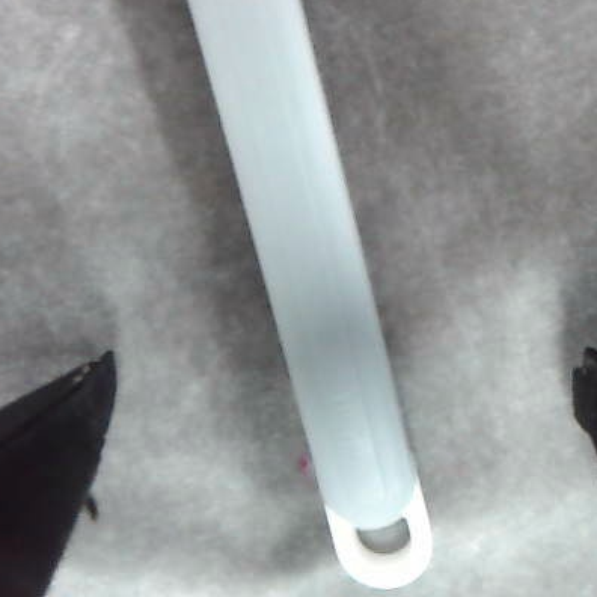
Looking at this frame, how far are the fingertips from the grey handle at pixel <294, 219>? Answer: 0.033 m away.
